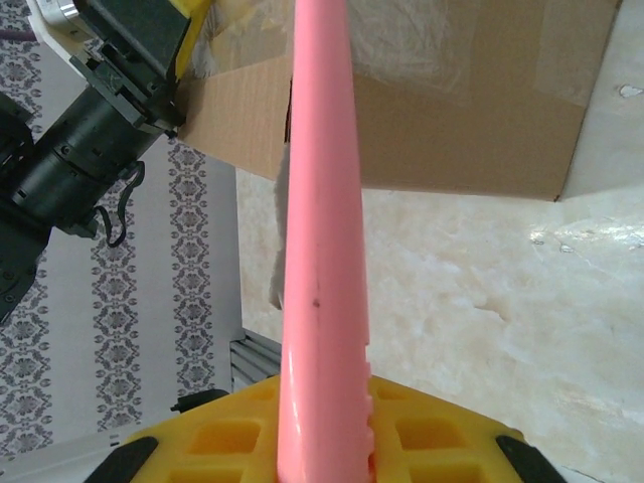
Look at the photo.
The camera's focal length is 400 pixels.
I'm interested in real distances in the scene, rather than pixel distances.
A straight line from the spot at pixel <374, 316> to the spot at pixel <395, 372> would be 0.05 m long.
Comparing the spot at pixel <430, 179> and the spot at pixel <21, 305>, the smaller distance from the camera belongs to the spot at pixel <430, 179>.
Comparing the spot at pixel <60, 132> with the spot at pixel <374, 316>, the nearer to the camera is the spot at pixel <60, 132>.
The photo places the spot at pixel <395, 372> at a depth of 0.34 m.
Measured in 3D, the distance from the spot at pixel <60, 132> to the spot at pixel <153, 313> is 0.52 m.
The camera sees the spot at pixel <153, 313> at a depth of 0.73 m.
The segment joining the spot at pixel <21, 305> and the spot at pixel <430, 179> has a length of 0.71 m.
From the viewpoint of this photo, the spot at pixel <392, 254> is 0.34 m away.
